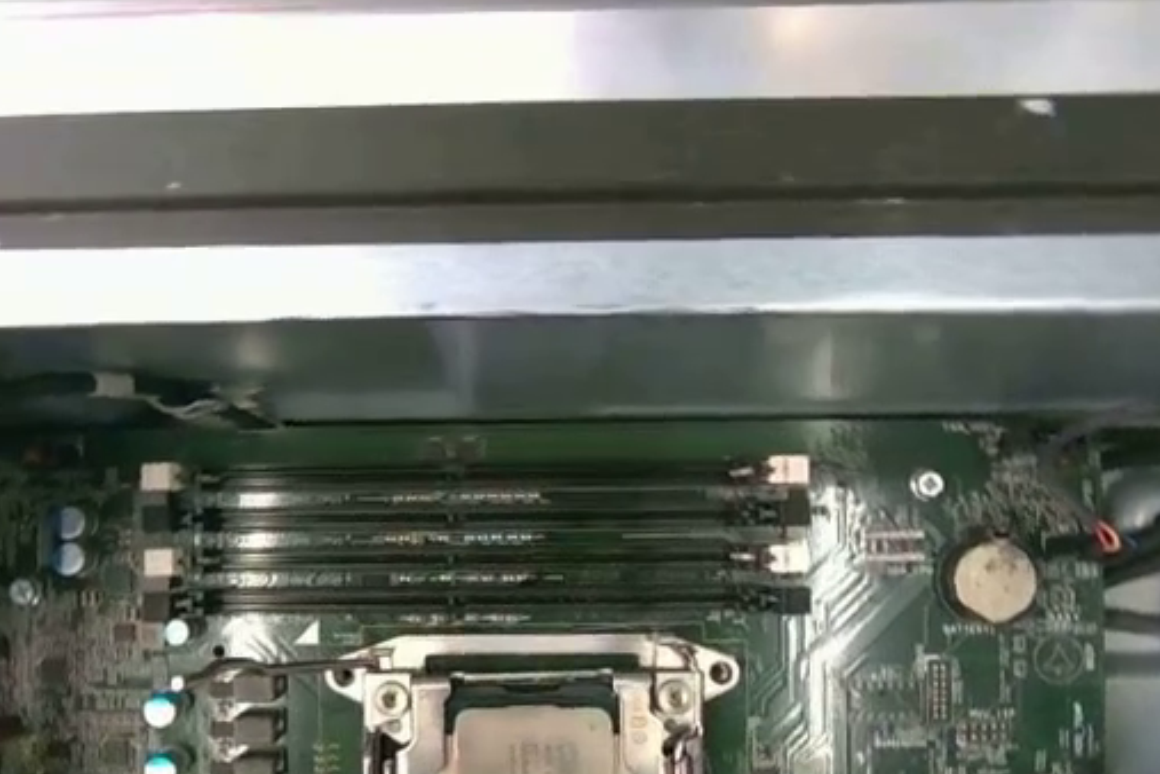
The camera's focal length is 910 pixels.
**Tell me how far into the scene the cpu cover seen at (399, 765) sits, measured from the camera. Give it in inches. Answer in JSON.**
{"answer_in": 8.7}

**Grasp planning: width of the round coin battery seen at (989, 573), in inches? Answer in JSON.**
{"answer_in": 0.9}

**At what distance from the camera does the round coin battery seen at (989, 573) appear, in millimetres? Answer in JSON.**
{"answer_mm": 219}

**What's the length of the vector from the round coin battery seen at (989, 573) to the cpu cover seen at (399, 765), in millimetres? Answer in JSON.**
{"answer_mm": 151}

